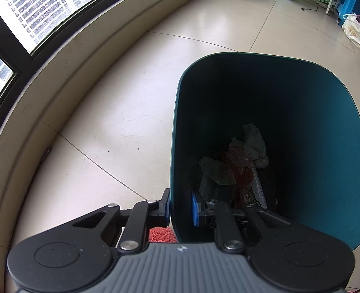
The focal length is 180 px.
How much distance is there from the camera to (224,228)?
76mm

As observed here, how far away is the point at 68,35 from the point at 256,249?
2.589ft

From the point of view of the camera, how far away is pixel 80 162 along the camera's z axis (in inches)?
20.41

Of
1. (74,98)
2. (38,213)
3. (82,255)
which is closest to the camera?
(82,255)

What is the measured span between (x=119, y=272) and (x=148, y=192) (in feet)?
1.32

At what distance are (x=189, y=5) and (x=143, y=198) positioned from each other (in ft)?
3.62

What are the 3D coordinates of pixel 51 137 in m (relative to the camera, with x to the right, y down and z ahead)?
(-0.510, -0.044, 0.582)

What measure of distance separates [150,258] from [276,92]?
0.25m

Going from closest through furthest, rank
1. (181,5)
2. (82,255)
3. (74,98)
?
(82,255) → (74,98) → (181,5)

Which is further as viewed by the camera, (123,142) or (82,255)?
(123,142)

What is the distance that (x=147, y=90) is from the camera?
1.929 ft

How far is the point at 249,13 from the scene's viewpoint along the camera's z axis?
0.76 metres

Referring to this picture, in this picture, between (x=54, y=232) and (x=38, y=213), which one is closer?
(x=54, y=232)

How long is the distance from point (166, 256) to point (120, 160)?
465mm

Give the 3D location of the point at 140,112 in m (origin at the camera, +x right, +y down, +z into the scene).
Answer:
(-0.123, -0.108, 0.552)

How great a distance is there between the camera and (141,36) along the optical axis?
749 millimetres

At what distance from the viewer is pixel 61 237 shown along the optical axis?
0.199ft

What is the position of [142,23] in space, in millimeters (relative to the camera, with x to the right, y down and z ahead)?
(-187, -606, 721)

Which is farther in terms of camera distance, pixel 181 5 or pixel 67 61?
pixel 181 5

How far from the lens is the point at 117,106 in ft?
1.91

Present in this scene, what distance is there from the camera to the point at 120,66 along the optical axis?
671 mm

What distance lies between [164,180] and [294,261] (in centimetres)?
41.5

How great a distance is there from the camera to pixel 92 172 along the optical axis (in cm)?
49.6
